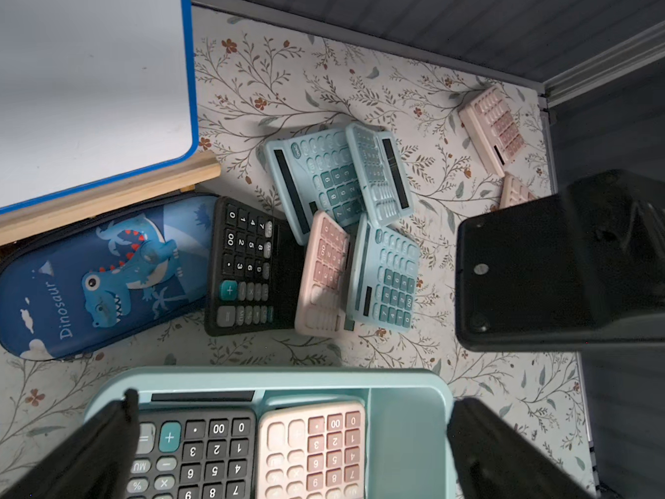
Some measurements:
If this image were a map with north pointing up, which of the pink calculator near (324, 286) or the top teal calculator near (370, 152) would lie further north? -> the top teal calculator
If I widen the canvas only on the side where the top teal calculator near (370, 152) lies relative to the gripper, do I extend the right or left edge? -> right
